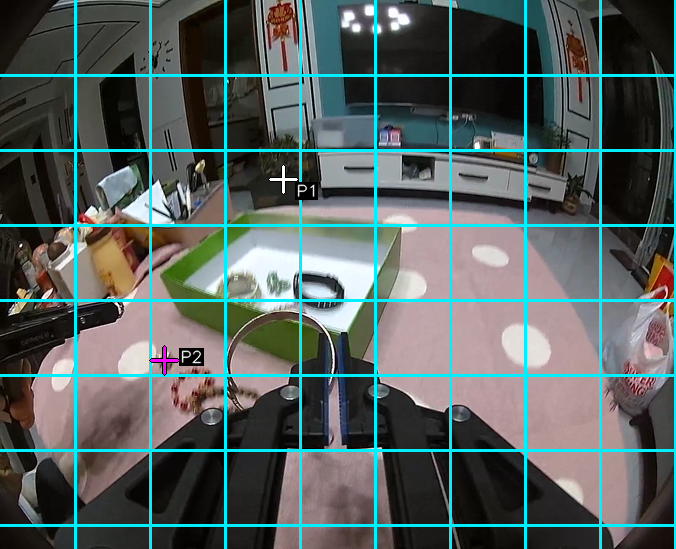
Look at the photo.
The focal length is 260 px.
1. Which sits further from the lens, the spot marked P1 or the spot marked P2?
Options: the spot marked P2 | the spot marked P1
the spot marked P1
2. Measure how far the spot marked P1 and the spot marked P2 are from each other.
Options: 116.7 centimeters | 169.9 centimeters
169.9 centimeters
